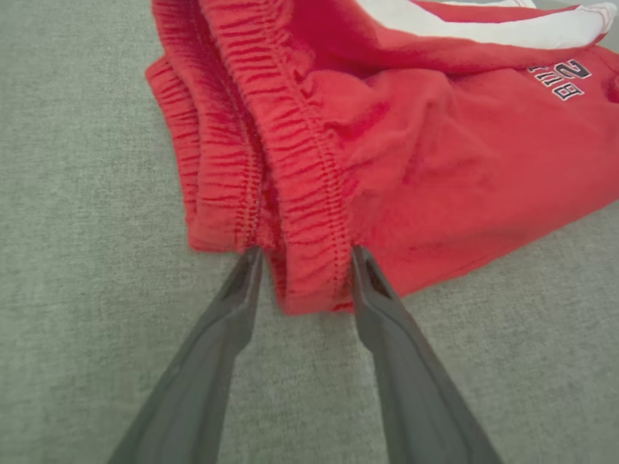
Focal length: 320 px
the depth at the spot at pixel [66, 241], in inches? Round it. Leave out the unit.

4

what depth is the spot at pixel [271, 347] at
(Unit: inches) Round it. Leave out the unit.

4

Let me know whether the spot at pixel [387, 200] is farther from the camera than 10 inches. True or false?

false

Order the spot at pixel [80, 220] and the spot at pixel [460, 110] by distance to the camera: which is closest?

spot at pixel [80, 220]

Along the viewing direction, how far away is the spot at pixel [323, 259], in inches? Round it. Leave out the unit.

4

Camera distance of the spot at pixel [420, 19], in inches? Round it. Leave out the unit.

6

